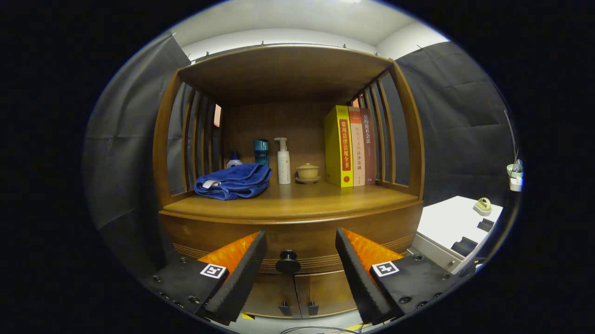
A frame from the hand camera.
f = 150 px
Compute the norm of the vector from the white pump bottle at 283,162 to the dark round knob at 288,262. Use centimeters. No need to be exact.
40 centimeters
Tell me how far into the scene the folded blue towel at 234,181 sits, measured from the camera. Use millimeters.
328 millimeters
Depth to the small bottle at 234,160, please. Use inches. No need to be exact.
20 inches
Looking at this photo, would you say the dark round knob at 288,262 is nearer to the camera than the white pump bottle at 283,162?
Yes
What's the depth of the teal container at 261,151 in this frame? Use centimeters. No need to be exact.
51 centimeters
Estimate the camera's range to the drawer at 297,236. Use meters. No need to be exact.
0.22 meters
